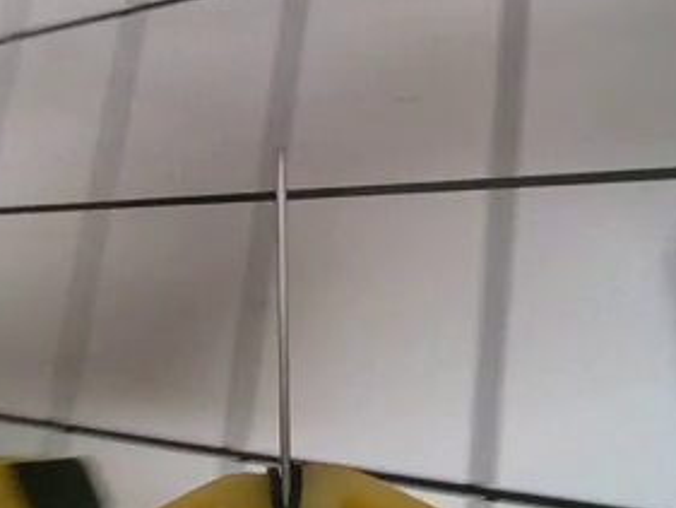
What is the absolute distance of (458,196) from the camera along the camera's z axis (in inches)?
13.08

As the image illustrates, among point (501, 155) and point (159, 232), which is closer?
point (501, 155)

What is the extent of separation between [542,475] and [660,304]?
0.203 feet

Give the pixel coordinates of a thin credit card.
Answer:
(282, 299)

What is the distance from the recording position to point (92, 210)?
436 millimetres

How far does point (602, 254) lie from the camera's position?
301 mm

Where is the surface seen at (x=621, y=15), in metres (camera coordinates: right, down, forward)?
(0.093, -0.079, 0.314)

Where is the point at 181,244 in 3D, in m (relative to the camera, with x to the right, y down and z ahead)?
(-0.066, -0.004, 0.399)

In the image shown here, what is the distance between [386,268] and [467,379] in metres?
0.05

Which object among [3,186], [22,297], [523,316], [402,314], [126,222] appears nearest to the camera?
[523,316]

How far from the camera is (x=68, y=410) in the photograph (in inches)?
16.28

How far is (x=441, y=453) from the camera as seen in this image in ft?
1.03

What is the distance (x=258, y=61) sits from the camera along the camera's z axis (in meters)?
0.40

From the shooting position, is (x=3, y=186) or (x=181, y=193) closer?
(x=181, y=193)

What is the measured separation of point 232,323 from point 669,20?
192mm

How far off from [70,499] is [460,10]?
222 millimetres

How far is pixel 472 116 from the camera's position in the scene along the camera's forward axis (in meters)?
0.34

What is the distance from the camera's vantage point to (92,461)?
15.71 inches
